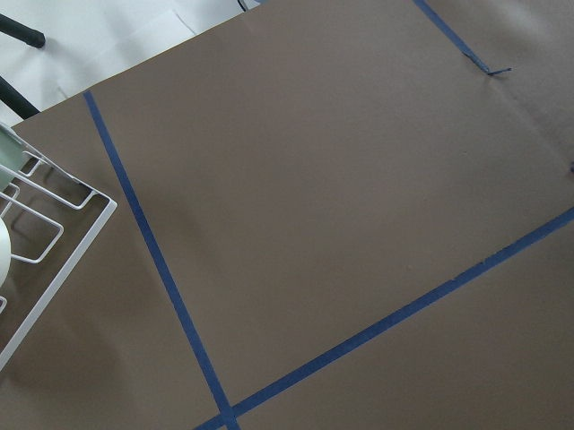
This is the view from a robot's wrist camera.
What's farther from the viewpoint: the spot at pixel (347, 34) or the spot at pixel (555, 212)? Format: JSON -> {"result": "spot at pixel (347, 34)"}
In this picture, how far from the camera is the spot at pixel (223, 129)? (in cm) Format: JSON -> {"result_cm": 45.8}
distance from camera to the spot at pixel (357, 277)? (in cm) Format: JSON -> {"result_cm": 38.9}
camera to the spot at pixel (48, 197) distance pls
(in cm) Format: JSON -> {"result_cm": 44.8}
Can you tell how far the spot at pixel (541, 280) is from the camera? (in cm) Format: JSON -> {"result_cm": 37.2}
